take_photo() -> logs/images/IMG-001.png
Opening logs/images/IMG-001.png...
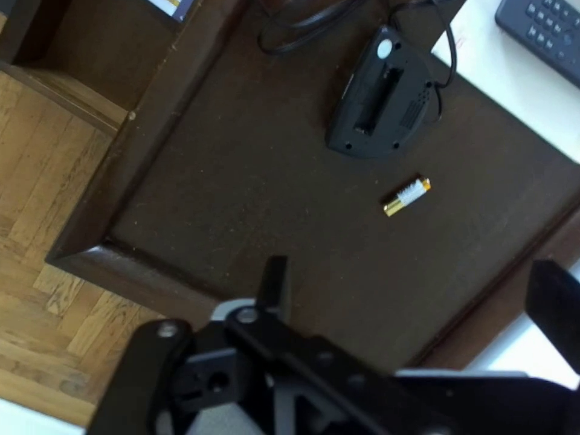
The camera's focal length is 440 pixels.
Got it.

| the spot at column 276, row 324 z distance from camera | 112 mm. |
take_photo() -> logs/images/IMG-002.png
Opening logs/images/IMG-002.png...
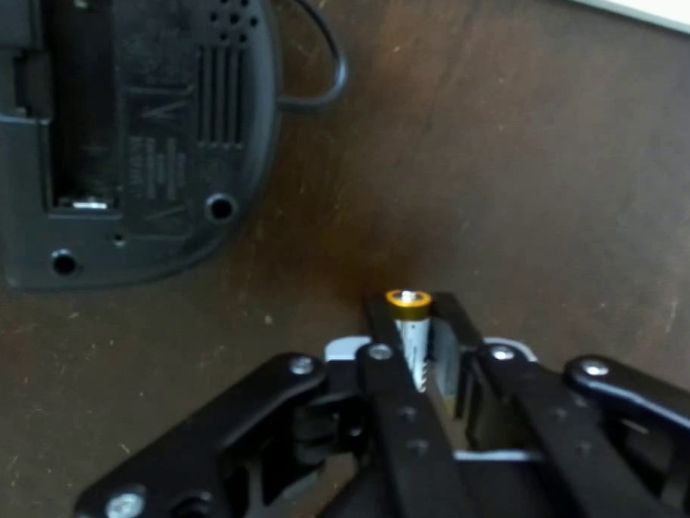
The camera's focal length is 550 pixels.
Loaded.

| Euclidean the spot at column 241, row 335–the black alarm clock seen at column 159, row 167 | 76 mm. |
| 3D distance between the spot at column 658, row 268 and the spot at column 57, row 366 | 211 mm. |
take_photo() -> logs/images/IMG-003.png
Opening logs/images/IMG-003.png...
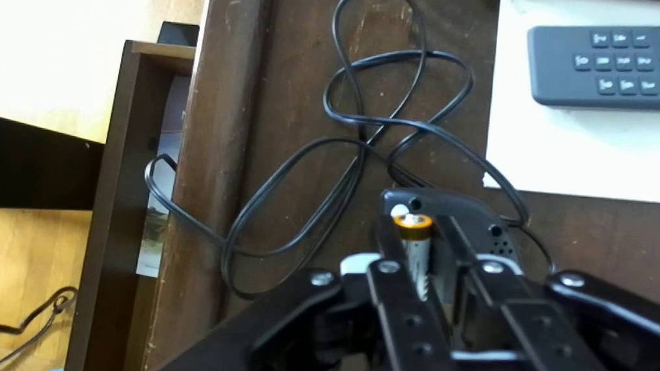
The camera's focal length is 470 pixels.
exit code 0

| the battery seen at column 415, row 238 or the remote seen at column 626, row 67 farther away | The remote. |
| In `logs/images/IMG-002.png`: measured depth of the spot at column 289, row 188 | 175 mm. |
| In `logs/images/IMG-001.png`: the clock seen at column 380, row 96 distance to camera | 341 mm. |
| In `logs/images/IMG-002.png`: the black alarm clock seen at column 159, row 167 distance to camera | 128 mm. |
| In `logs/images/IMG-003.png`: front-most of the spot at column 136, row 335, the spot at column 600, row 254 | The spot at column 600, row 254. |
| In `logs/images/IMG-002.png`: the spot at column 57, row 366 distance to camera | 180 mm. |
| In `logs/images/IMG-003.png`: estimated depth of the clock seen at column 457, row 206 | 232 mm. |
